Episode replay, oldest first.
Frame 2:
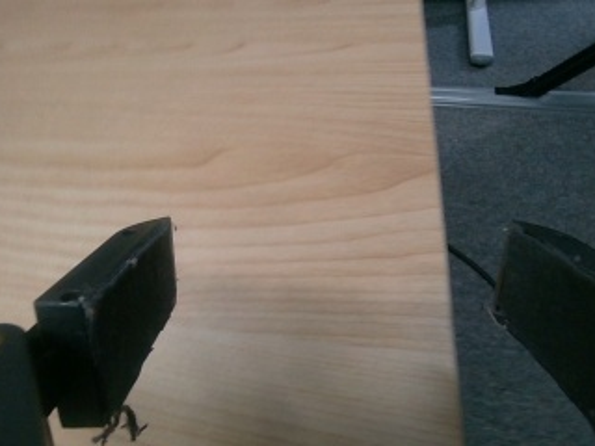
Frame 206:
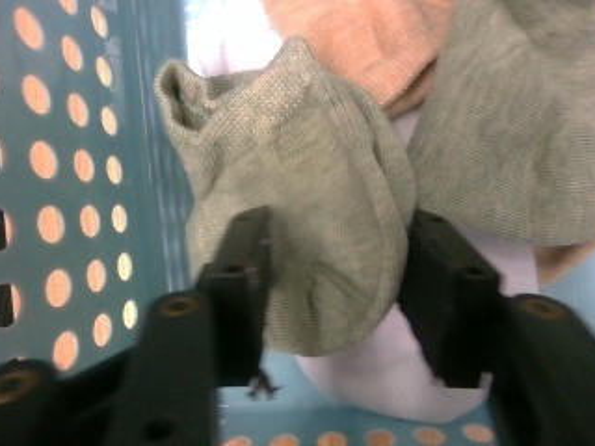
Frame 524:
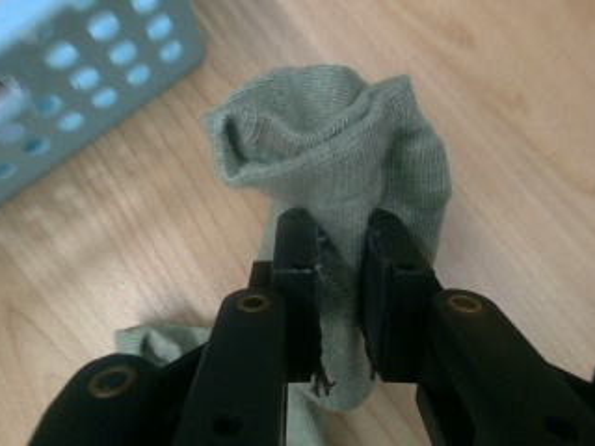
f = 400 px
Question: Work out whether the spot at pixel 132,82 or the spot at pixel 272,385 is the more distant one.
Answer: The spot at pixel 132,82.

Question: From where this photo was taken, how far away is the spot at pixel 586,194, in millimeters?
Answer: ~173mm.

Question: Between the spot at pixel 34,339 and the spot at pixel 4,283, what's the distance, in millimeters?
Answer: ~25mm.

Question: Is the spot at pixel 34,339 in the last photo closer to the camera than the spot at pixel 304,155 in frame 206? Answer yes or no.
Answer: No.

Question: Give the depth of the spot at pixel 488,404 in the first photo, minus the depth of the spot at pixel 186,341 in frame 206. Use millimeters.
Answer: 629mm.

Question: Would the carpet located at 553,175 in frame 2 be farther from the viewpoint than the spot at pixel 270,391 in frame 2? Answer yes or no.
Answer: Yes.

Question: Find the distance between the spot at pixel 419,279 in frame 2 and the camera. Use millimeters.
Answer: ~134mm.

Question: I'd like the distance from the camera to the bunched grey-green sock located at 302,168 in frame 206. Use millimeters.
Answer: ~98mm.

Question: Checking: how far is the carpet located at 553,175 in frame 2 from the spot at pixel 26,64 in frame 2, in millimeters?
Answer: ~1085mm.

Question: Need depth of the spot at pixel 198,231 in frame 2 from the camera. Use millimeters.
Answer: ~152mm.

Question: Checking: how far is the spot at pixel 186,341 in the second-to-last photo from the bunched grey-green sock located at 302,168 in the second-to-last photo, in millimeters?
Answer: ~51mm.

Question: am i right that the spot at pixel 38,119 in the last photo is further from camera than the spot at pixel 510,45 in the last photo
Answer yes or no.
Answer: No.

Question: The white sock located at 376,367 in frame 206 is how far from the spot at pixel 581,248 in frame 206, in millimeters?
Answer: ~73mm.

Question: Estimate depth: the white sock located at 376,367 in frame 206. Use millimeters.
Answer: ~123mm.

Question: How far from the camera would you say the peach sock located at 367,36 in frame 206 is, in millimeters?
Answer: ~115mm.

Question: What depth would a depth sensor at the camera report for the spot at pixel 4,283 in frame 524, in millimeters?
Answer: ~157mm.

